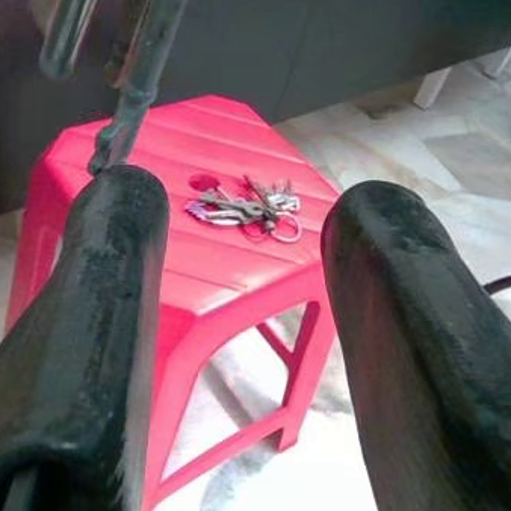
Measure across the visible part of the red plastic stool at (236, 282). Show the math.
Physical span ≈ 43.5 cm
Edge pixels: (230, 101), (242, 450)
Span in the image = √((242 − 230)² + (450 − 101)²) = 349 px
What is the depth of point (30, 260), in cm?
71.9
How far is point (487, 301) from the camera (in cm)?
6.9
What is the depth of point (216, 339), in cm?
53.7
